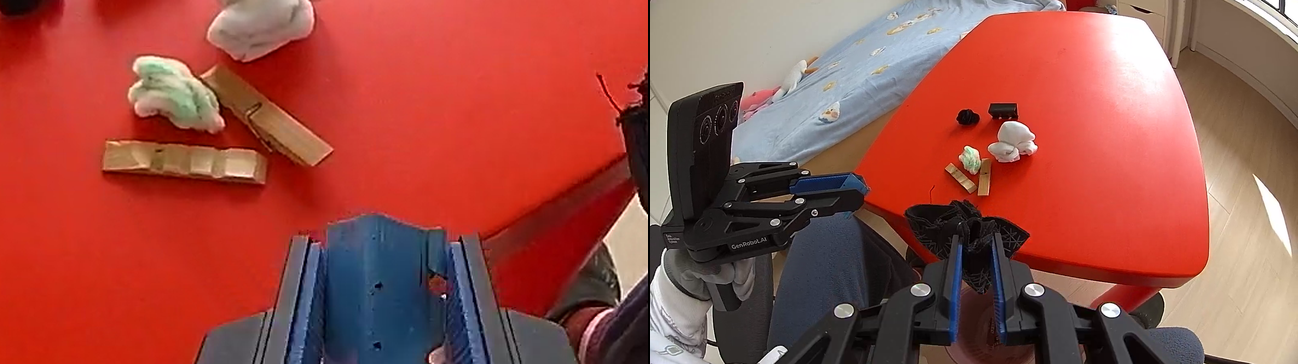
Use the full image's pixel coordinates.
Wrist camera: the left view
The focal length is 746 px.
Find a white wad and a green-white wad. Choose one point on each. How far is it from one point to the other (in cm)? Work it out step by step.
White wad: pixel (262, 0), depth ~ 27.9 cm
Green-white wad: pixel (170, 89), depth ~ 26.0 cm
Difference across the image ~ 4.6 cm
Depth difference = 27.9 - 26.0 = 1.9 cm
Straight-line distance = sqrt(difference across the image**2 + depth difference**2) = sqrt(4.6**2 + 1.9**2) = 5.0 cm
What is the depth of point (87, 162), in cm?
25.5
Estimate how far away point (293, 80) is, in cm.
29.6
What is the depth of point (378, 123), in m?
0.291
